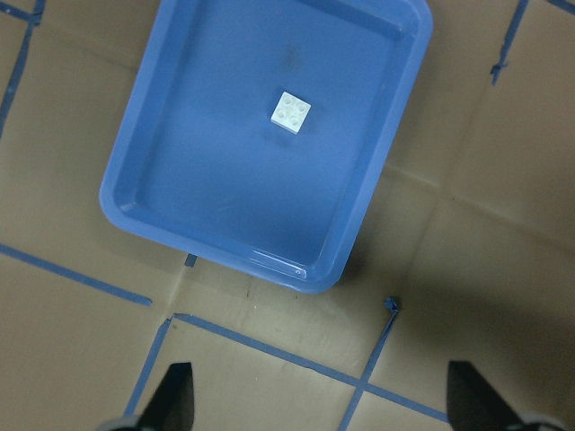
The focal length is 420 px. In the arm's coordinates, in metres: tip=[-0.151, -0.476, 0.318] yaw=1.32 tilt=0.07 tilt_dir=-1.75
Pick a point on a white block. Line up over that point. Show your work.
White block: at (290, 112)
Spot straight below the gripper: (321, 237)
Offset right in the picture ≈ -0.030 m
Offset up in the picture ≈ 0.133 m
Picture right, in the arm's axes = (cos(yaw), sin(yaw)) = (cos(1.32), sin(1.32)) = (0.248, 0.969)
Picture up, in the arm's axes = (-sin(yaw), cos(yaw)) = (-0.969, 0.248)
Move = offset right · picture right + offset up · picture up = -0.030 · (0.248, 0.969) + 0.133 · (-0.969, 0.248) = (-0.136, 0.004) m
New position = tip + move = (-0.151, -0.476) + (-0.136, 0.004) = (-0.287, -0.472) m
Length of the move = √((-0.136)² + 0.004²) = 0.136 m
Lined up already (within 0.02 m)? 0.136 ≥ 0.02, so no
